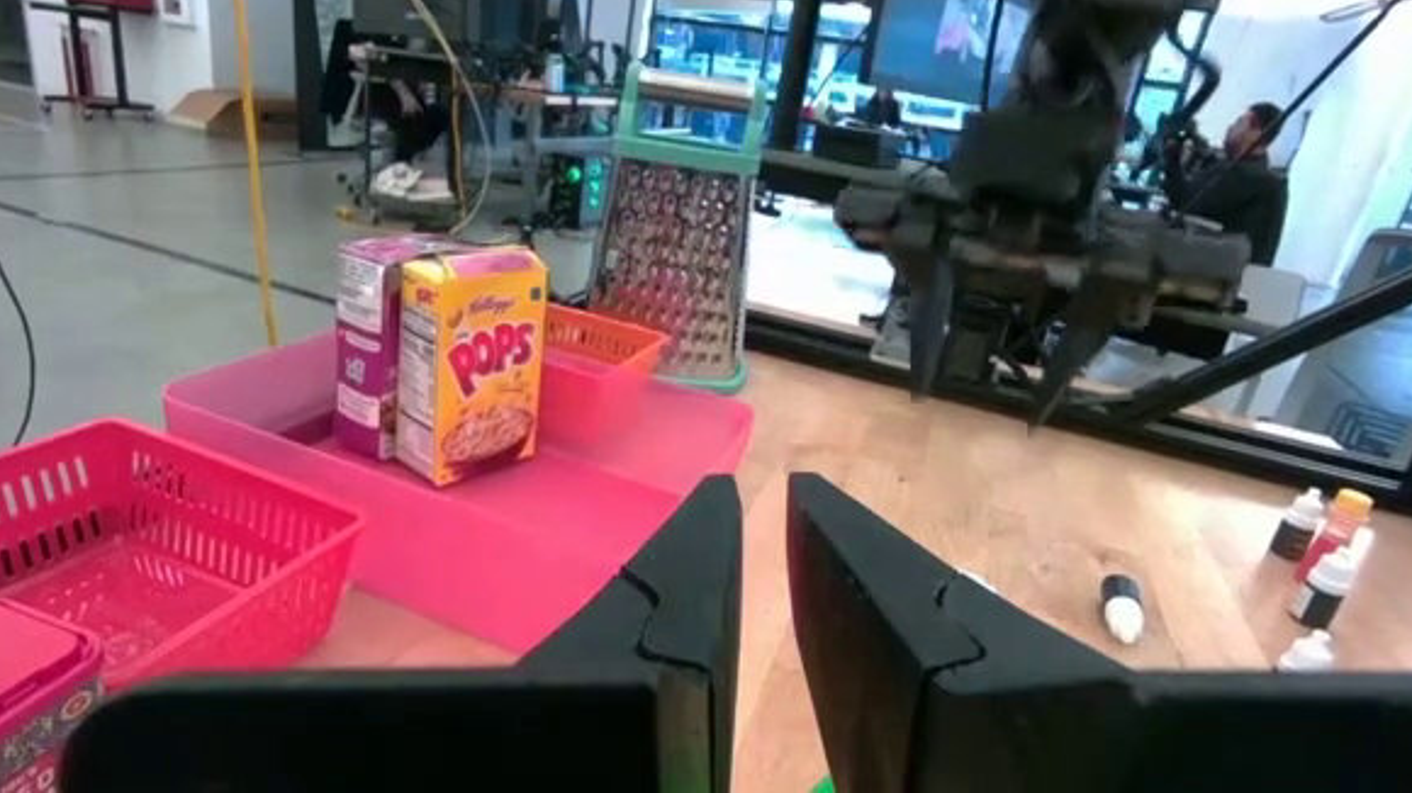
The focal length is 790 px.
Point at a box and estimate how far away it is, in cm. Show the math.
Location: (473, 295)
Endpoints: (468, 476), (475, 252)
Size in the image = √((475 − 468)² + (476 − 252)²) = 224 px
Physical size ≈ 12.8 cm
Distance = focal length × physical size ÷ size in the image = 790 × 12.8 ÷ 224 = 45.1 cm
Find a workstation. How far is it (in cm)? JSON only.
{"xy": [945, 521], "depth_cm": 49.2}
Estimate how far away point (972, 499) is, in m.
0.526
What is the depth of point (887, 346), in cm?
74.9
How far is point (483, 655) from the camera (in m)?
0.325
